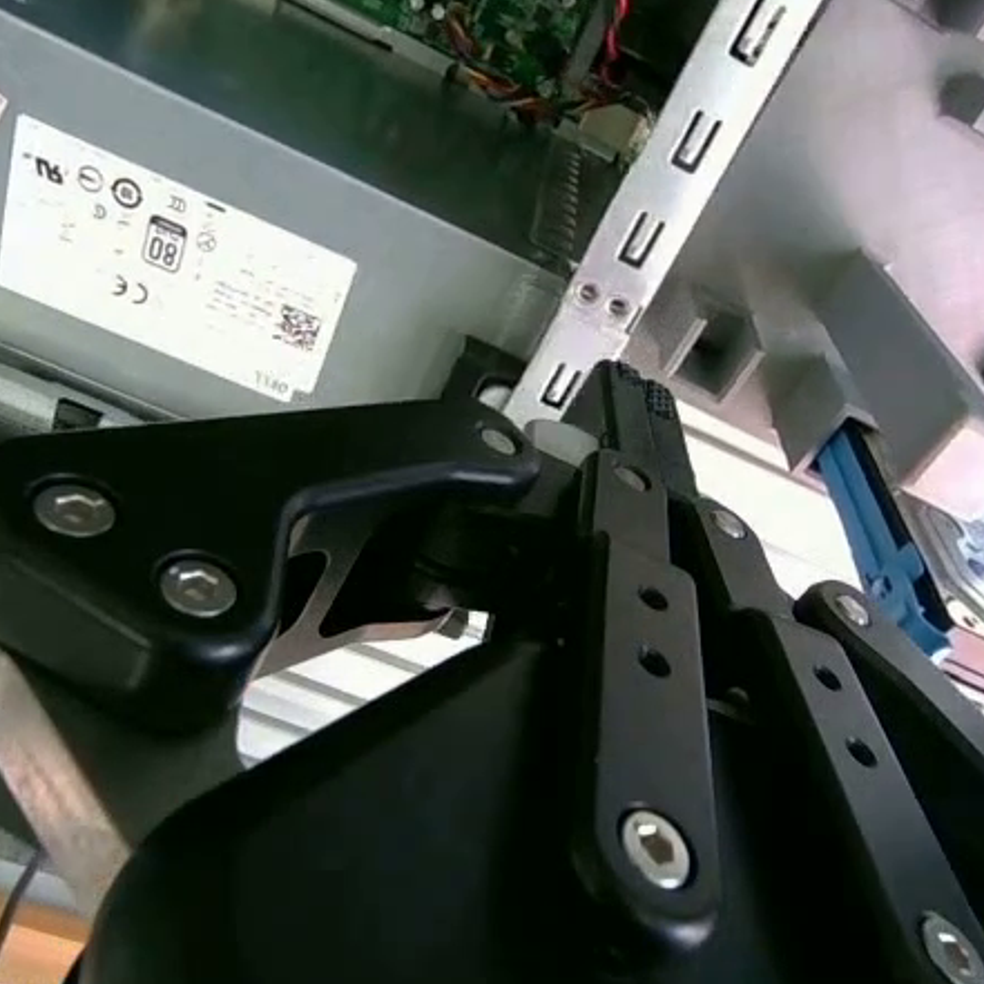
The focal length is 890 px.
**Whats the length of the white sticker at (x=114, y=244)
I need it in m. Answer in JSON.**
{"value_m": 0.077}

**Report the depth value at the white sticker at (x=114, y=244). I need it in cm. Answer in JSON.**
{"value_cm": 20.1}

